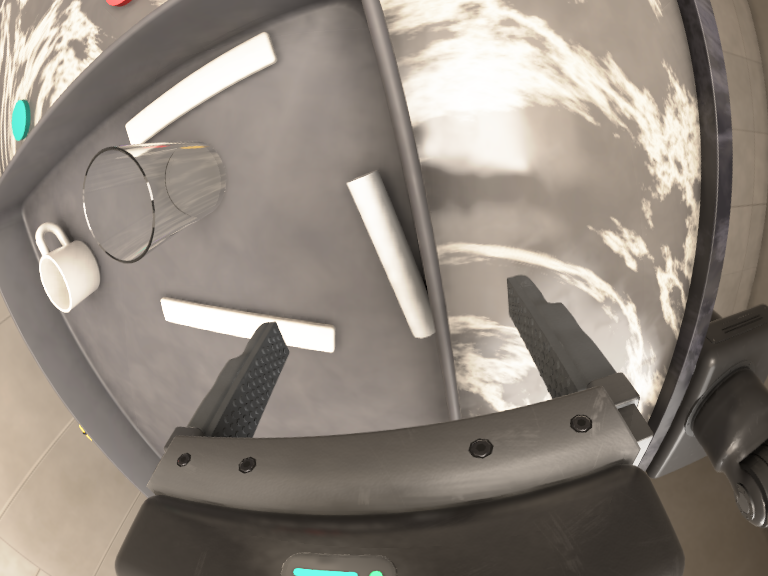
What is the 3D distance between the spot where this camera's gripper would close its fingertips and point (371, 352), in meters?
0.132

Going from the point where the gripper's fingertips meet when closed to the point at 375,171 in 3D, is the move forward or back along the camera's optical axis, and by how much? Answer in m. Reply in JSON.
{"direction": "forward", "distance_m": 0.044}

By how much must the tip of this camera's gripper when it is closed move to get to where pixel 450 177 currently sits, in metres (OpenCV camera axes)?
(0.043, -0.091, 0.063)

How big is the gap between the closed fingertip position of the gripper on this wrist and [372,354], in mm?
133

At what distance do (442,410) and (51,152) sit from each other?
1.528ft

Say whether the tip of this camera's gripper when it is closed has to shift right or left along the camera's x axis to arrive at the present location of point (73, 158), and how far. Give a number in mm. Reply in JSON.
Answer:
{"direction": "left", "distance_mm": 327}

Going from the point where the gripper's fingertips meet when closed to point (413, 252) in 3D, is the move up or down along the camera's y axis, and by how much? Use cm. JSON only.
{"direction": "up", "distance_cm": 4.0}

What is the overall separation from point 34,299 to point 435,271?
51.5cm

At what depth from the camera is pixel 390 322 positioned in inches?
10.35

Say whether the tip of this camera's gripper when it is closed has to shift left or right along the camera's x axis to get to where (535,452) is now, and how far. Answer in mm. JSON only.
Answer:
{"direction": "right", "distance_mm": 25}

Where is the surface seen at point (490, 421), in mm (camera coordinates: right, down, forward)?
(22, 27, 61)

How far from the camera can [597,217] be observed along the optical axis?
0.215 meters

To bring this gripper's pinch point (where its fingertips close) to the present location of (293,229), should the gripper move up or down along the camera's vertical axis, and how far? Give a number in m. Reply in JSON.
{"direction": "up", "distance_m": 0.057}

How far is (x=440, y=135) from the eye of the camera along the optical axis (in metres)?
0.205

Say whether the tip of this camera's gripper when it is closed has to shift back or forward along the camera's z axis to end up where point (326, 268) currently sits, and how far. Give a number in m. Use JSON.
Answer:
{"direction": "forward", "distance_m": 0.093}

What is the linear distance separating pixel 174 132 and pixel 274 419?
0.304 meters

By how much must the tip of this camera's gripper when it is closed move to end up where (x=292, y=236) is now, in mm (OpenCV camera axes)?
(-71, -53, 84)

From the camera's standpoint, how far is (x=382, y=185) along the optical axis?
0.203m

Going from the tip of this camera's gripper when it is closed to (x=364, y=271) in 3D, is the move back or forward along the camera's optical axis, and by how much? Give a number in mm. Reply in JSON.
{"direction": "forward", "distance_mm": 91}

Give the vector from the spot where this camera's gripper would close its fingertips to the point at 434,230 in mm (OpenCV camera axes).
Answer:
(33, -56, 81)
